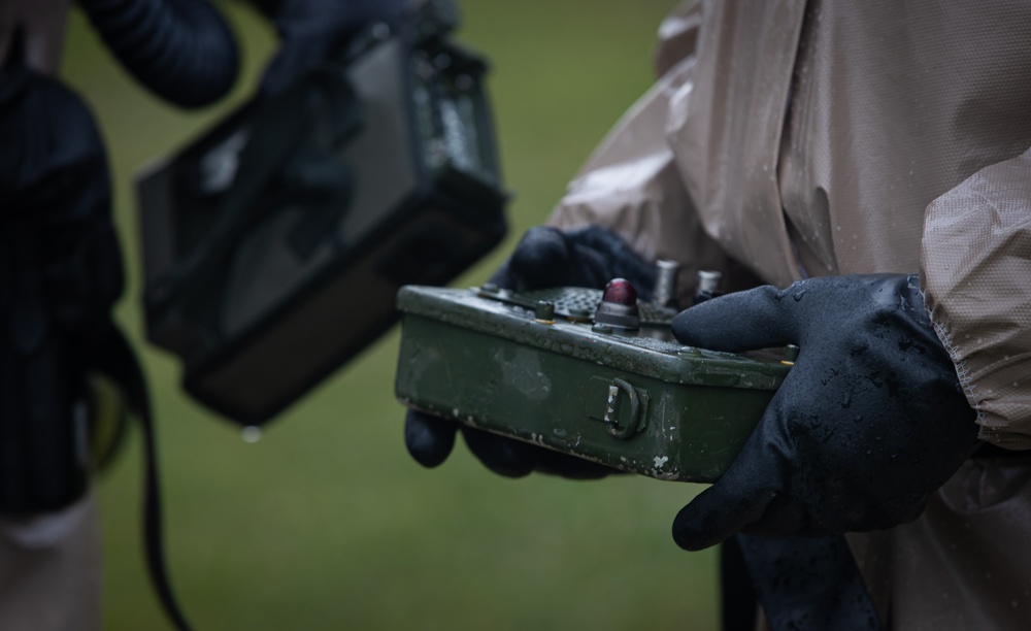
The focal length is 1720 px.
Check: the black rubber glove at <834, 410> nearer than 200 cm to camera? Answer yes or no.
yes
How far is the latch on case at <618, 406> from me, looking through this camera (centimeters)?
84.2 cm
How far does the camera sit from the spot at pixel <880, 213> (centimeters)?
91.9 cm
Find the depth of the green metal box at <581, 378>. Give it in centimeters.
86.2 cm
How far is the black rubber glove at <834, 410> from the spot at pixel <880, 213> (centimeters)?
14.3 cm
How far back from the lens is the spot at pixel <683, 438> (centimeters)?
82.9 cm
